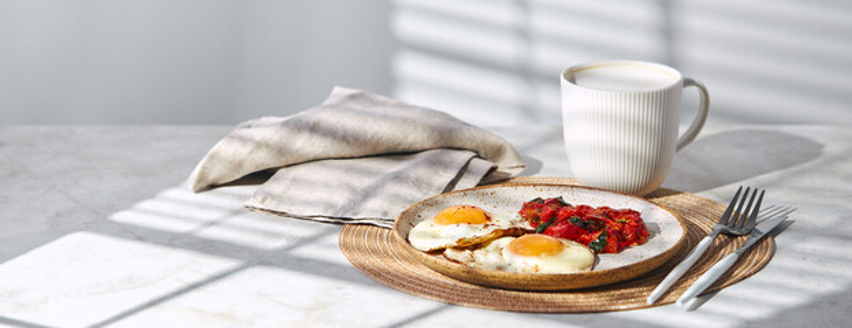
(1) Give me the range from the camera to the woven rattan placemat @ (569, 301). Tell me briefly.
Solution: From the viewpoint of this photo, the woven rattan placemat @ (569, 301) is 117.4 cm away.
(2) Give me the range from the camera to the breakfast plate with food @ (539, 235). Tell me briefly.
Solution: From the viewpoint of this photo, the breakfast plate with food @ (539, 235) is 120.6 cm away.
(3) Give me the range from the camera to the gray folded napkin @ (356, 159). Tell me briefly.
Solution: From the viewpoint of this photo, the gray folded napkin @ (356, 159) is 149.7 cm away.
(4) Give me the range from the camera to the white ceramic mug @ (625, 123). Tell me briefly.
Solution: From the viewpoint of this photo, the white ceramic mug @ (625, 123) is 135.3 cm away.
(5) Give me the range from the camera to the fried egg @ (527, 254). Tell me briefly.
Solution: From the viewpoint of this photo, the fried egg @ (527, 254) is 119.2 cm away.
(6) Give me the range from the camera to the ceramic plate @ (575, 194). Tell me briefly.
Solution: From the viewpoint of this photo, the ceramic plate @ (575, 194) is 135.6 cm away.
